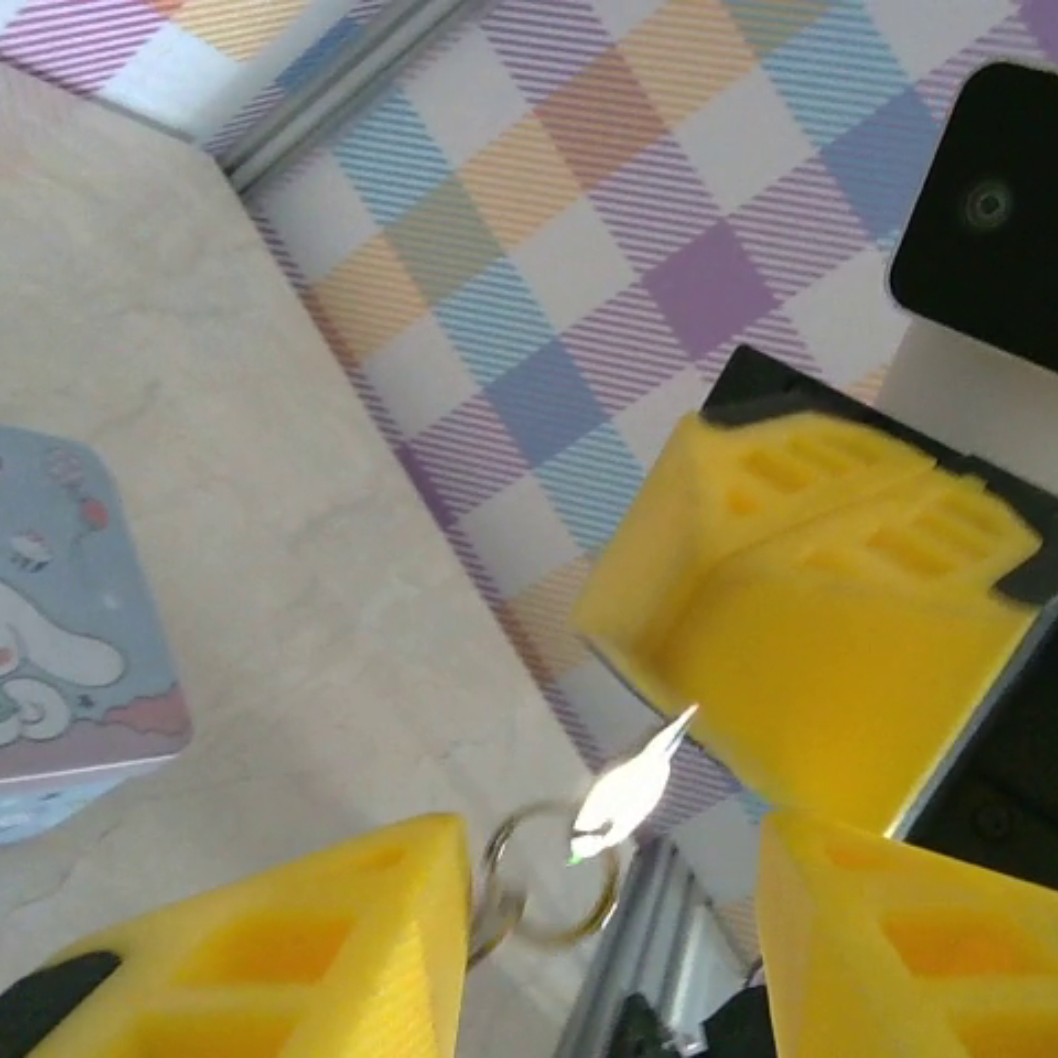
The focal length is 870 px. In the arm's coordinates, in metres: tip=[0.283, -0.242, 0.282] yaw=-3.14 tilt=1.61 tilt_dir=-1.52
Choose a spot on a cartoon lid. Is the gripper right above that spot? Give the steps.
Cartoon lid: at (42, 671)
Where the gripper would land: (614, 859)
Error right in the image ≈ -0.044 m
Error up in the image ≈ 0.154 m
Image right, in the arm's axes = (cos(yaw), sin(yaw)) = (cos(-3.14), sin(-3.14)) = (-1.000, -0.002)
Image up, in the arm's axes = (-sin(yaw), cos(yaw)) = (0.002, -1.000)
Move = error right × image right + error up × image up = -0.044 × (-1.000, -0.002) + 0.154 × (0.002, -1.000) = (0.044, -0.154) m
New position = tip + move = (0.283, -0.242) + (0.044, -0.154) = (0.327, -0.396) m
Length of the move = √(0.044² + (-0.154)²) = 0.160 m
Lined up (within 0.02 m)? 0.160 ≥ 0.02, so no
